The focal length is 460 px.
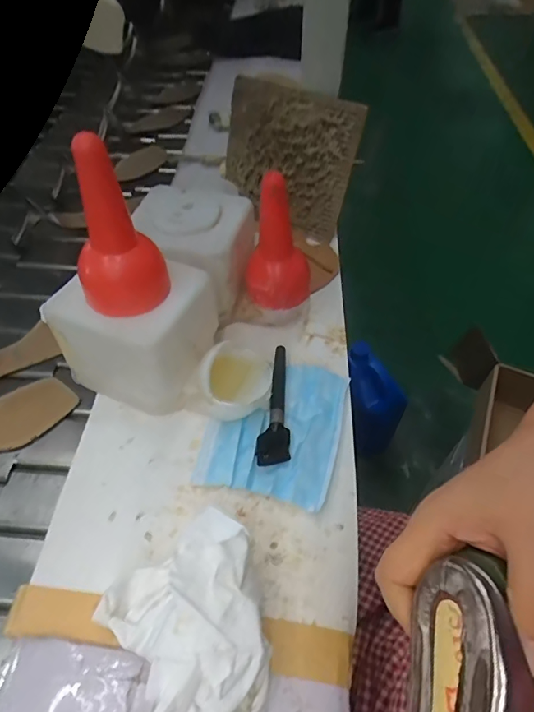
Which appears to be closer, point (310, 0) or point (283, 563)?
point (283, 563)

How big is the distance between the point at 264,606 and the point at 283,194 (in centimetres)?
34.2

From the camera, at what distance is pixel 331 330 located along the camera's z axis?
1.688 feet

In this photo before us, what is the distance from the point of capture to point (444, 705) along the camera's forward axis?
8.13 inches

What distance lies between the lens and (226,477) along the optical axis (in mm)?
403

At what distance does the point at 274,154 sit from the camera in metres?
0.58

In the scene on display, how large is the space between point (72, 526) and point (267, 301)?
27.9 centimetres

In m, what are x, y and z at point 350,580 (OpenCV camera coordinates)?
(0.067, 0.180, 0.368)

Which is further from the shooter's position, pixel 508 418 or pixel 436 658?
pixel 508 418

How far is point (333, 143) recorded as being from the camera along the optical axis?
547 millimetres

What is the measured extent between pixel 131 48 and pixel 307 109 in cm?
66.2

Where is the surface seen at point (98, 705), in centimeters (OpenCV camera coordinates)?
(-11.3, 23.4, 30.8)

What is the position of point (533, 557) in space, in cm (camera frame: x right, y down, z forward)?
(12.3, 9.3, 21.2)

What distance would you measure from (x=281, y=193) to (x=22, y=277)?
0.43m

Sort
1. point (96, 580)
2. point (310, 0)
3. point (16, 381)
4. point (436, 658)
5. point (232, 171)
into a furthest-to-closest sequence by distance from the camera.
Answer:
point (232, 171), point (16, 381), point (310, 0), point (96, 580), point (436, 658)

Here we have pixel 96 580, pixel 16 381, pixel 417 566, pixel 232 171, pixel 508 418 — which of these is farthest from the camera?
pixel 508 418

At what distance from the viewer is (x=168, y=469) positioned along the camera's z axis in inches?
16.39

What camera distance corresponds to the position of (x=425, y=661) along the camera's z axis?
22.4cm

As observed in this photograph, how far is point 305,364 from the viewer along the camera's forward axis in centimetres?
48.3

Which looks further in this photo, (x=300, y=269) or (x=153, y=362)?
(x=300, y=269)

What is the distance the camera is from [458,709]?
0.660 ft

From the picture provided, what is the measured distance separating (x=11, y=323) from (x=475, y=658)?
2.002ft

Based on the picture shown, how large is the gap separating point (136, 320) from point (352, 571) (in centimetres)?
27.2
